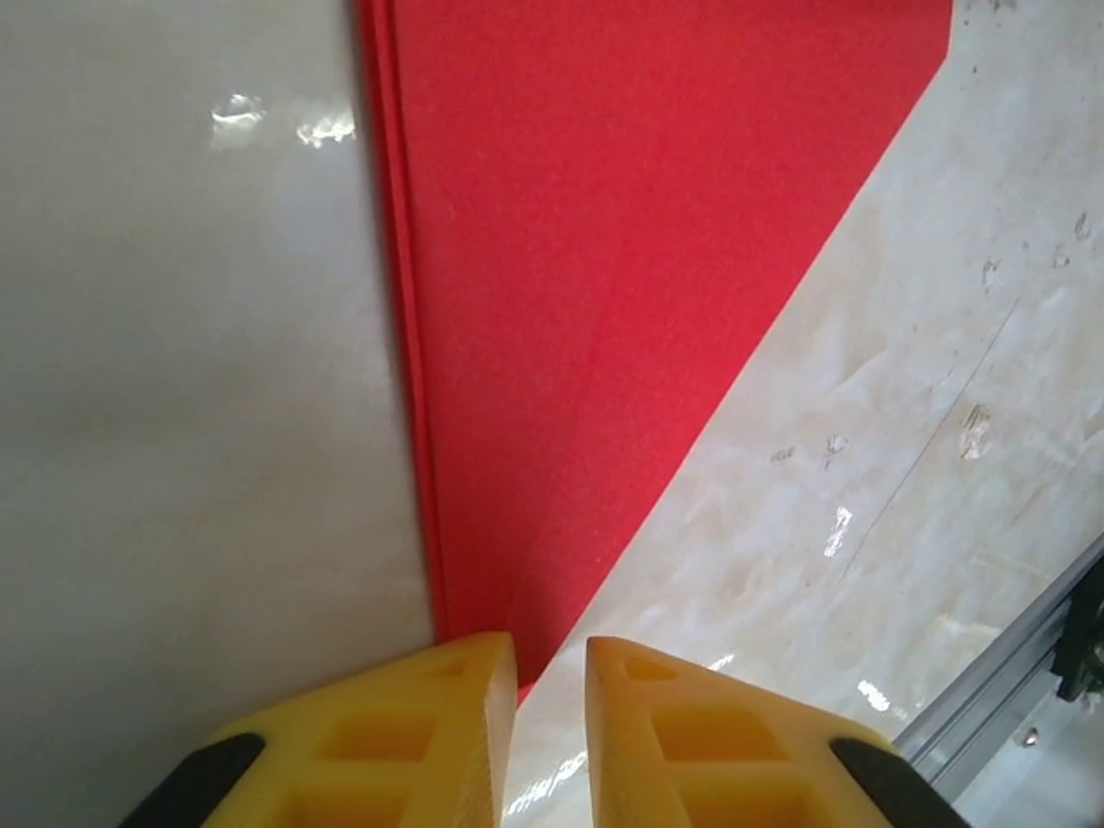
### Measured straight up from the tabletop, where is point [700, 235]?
0.0 cm

